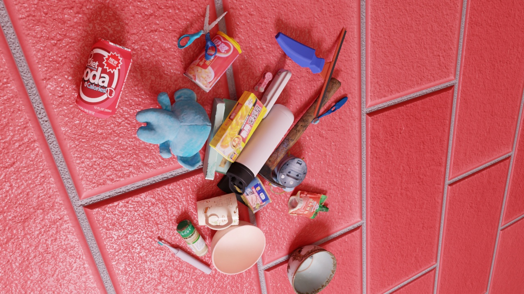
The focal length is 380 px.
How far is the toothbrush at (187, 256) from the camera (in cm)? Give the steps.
Opposite edges: (159, 241), (210, 272)
Physical span across the view ≈ 15.8 cm
Span in the image = √((210 - 159)² + (272 - 241)²) = 60 px
Depth = focal length × physical span / span in the image = 380 × 15.8 / 60 = 100.1 cm
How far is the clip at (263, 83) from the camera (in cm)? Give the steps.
Opposite edges: (271, 73), (256, 91)
Physical span across the view ≈ 5.8 cm
Span in the image = √((271 - 256)² + (91 - 73)²) = 23 px
Depth = focal length × physical span / span in the image = 380 × 5.8 / 23 = 95.8 cm
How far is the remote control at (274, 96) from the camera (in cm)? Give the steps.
Opposite edges: (291, 72), (263, 118)
Physical span across the view ≈ 13.1 cm
Span in the image = √((291 - 263)² + (118 - 72)²) = 54 px
Depth = focal length × physical span / span in the image = 380 × 13.1 / 54 = 92.2 cm
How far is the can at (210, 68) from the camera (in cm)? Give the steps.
Opposite edges: (233, 38), (195, 83)
Physical span across the view ≈ 12.8 cm
Span in the image = √((233 - 195)² + (83 - 38)²) = 59 px
Depth = focal length × physical span / span in the image = 380 × 12.8 / 59 = 82.4 cm
